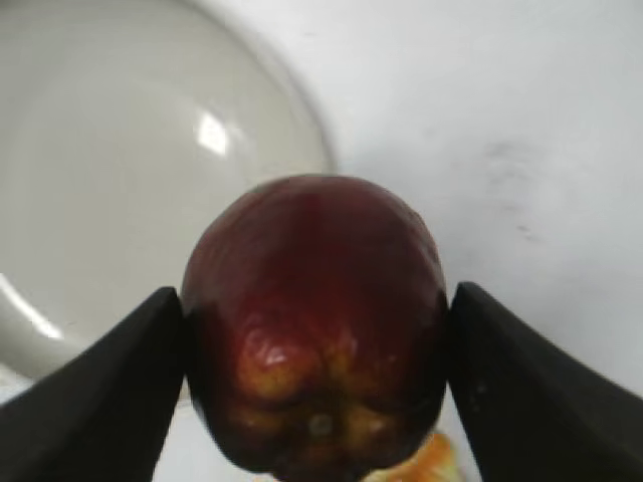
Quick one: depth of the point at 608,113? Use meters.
Maybe 0.220 meters.
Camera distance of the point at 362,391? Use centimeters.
Roughly 9.6 centimeters from the viewpoint.
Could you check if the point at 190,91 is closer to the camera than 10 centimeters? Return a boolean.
False
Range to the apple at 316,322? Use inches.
Somewhere near 3.7 inches.
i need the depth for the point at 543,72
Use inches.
Estimated at 8.7 inches.
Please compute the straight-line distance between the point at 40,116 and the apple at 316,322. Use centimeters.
~22.5 centimeters
